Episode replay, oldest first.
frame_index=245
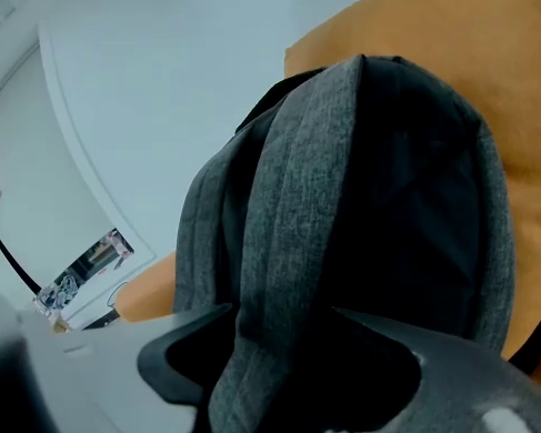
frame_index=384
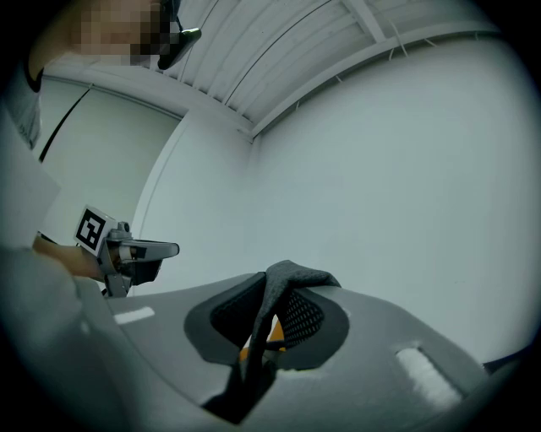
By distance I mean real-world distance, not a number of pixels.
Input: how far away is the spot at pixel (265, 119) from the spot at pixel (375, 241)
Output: ~164.8 cm
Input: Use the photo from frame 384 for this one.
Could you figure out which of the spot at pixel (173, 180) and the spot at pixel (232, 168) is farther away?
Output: the spot at pixel (232, 168)
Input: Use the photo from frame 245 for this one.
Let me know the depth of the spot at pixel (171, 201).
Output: ~101.4 cm
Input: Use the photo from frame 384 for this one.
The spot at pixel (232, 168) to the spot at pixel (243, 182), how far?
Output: ~21.0 cm
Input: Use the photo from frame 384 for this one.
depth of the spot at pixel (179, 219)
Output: ~103.3 cm
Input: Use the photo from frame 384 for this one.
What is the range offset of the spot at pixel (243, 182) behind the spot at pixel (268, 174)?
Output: ~28.9 cm
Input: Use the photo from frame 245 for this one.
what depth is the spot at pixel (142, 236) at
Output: ~102.6 cm
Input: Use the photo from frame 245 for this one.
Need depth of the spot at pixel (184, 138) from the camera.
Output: ~90.3 cm
